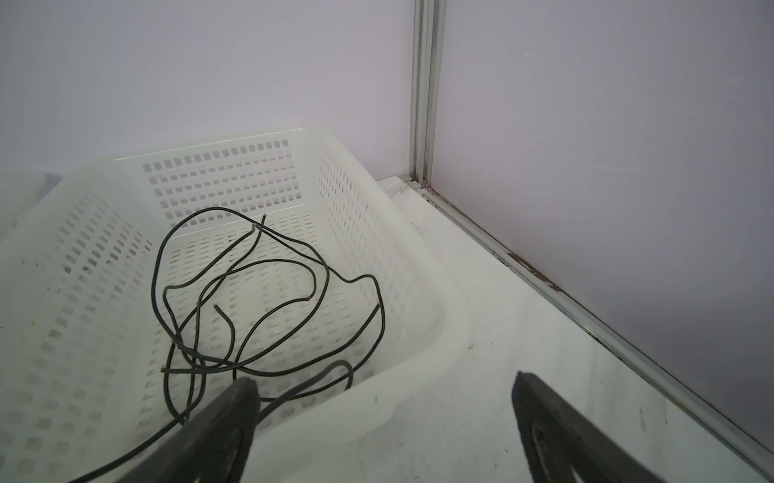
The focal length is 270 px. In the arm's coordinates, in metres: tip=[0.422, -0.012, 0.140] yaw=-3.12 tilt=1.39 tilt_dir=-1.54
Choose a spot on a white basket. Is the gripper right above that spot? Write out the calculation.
White basket: at (84, 343)
Where the gripper would land: (381, 417)
Gap right in the picture ≈ -0.216 m
Gap up in the picture ≈ 0.069 m
Picture right, in the arm's axes = (cos(yaw), sin(yaw)) = (cos(-3.12), sin(-3.12)) = (-1.000, -0.022)
Picture up, in the arm's axes = (-sin(yaw), cos(yaw)) = (0.022, -1.000)
Move = gap right * picture right + gap up * picture up = -0.216 * (-1.000, -0.022) + 0.069 * (0.022, -1.000) = (0.218, -0.064) m
Target = tip + move = (0.422, -0.012) + (0.218, -0.064) = (0.640, -0.076) m
Distance to move = sqrt(0.218^2 + (-0.064)^2) = 0.227 m
Lined up (within 0.02 m)? 0.227 >= 0.02, so no
